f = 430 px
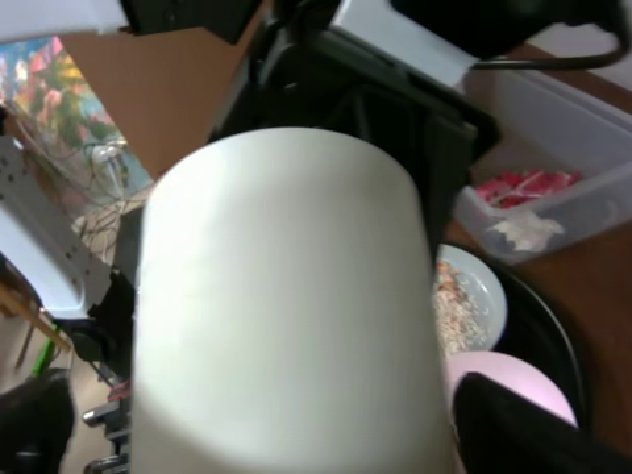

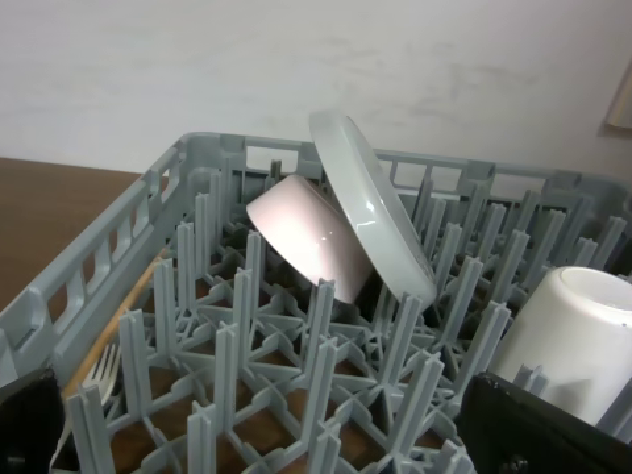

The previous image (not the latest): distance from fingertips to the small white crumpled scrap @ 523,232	44.6 cm
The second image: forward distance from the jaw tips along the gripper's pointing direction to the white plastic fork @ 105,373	14.4 cm
